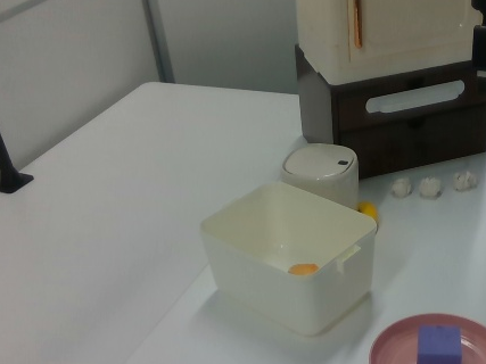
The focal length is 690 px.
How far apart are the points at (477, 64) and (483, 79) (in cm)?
3.4
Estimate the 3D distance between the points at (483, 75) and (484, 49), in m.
0.05
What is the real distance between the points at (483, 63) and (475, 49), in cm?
2.3
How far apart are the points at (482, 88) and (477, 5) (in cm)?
12.0
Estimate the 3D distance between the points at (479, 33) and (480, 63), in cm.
4.3
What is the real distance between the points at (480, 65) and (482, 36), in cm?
4.1
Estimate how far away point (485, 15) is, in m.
1.01
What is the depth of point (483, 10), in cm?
100.7
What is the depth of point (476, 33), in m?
1.00
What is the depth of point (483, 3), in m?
1.00
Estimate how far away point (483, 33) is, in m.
0.99
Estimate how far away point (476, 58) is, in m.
1.02
